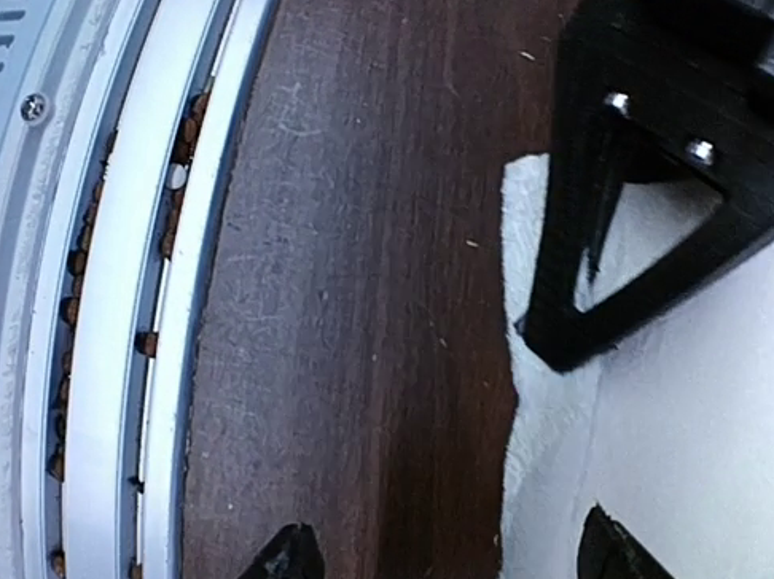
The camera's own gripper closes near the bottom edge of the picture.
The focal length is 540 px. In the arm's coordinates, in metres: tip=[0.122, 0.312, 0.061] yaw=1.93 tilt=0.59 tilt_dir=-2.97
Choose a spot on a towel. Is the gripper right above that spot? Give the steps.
Towel: at (760, 433)
Going straight down, the gripper lands at: (430, 487)
Offset right in the picture ≈ 0.106 m
Offset up in the picture ≈ 0.007 m
Picture right, in the arm's axes = (cos(yaw), sin(yaw)) = (cos(1.93), sin(1.93)) = (-0.352, 0.936)
Picture up, in the arm's axes = (-sin(yaw), cos(yaw)) = (-0.936, -0.352)
Move = offset right × picture right + offset up × picture up = 0.106 × (-0.352, 0.936) + 0.007 × (-0.936, -0.352) = (-0.044, 0.097) m
New position = tip + move = (0.122, 0.312) + (-0.044, 0.097) = (0.078, 0.409) m
Length of the move = √((-0.044)² + 0.097²) = 0.107 m
Lined up (within 0.02 m)? 0.107 ≥ 0.02, so no
